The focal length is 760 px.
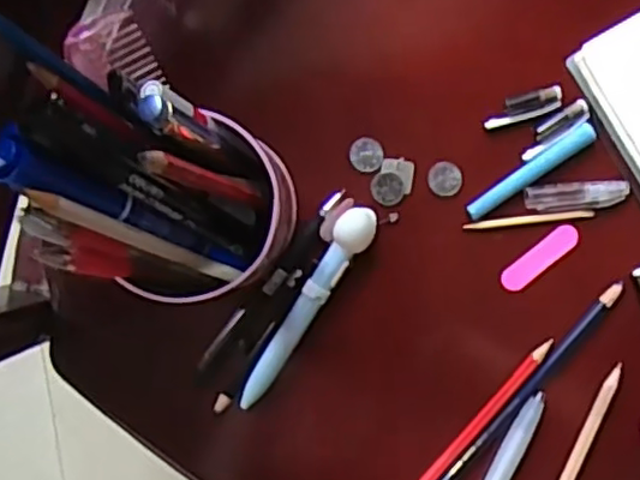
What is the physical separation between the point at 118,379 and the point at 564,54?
0.323 meters

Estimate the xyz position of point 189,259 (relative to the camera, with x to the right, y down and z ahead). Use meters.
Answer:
(-0.060, 0.009, 0.350)

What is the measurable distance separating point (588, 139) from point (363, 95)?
0.414 ft

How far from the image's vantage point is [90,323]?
44.7 cm

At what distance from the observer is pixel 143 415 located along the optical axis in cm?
47.7

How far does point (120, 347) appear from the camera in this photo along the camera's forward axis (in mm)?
462

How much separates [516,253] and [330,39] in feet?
0.521

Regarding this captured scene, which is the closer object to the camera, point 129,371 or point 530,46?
point 530,46

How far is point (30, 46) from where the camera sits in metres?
0.281

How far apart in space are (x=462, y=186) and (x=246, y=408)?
0.172m

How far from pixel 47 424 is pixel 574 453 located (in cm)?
65.0

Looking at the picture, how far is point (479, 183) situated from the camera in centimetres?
42.1

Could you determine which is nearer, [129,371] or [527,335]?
[527,335]

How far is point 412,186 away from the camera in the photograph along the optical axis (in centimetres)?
42.2

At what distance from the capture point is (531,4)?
0.421 meters

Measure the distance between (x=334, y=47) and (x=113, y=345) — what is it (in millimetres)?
218

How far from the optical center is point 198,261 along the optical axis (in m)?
0.355

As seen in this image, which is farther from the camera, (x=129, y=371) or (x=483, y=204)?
(x=129, y=371)

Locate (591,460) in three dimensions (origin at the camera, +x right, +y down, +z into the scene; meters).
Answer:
(0.150, 0.121, 0.416)

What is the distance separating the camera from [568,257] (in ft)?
1.371

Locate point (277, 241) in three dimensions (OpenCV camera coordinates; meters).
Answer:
(-0.023, 0.001, 0.417)
